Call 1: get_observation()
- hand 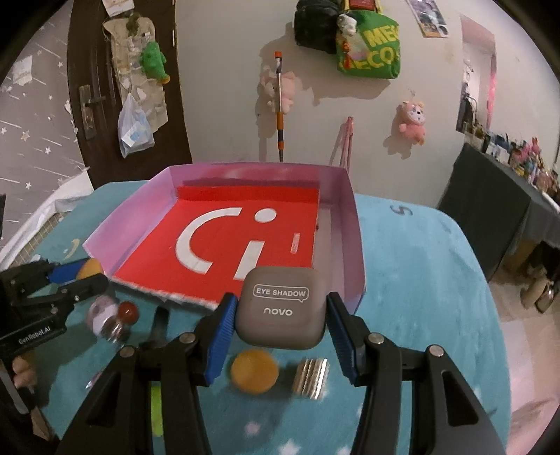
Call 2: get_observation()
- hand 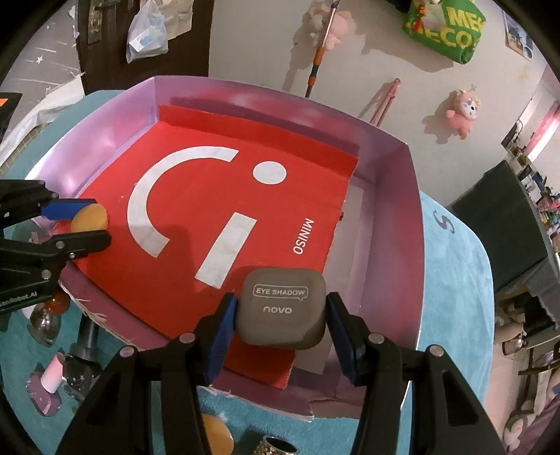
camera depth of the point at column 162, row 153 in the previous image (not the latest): 1.066 m
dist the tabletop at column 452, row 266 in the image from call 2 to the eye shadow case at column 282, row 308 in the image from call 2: 0.217 m
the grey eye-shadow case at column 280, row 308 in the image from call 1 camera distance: 0.108 m
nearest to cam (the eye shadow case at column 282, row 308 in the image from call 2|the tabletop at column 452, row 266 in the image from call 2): the eye shadow case
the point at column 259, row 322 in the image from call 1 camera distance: 0.104 m
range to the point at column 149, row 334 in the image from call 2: 0.106 m
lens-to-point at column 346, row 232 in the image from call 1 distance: 0.252 m
